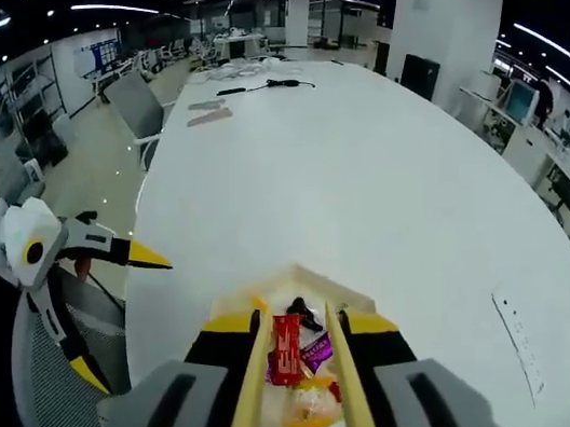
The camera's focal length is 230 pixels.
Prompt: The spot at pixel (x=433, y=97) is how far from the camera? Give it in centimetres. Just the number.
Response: 198.5

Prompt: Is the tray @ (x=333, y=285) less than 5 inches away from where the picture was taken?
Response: Nope.

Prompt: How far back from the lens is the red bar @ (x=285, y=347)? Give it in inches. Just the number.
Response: 8.5

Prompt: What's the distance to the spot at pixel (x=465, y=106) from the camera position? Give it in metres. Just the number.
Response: 1.871

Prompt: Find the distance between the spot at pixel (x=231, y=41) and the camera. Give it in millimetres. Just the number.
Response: 3934

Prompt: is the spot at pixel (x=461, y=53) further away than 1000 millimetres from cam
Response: Yep.

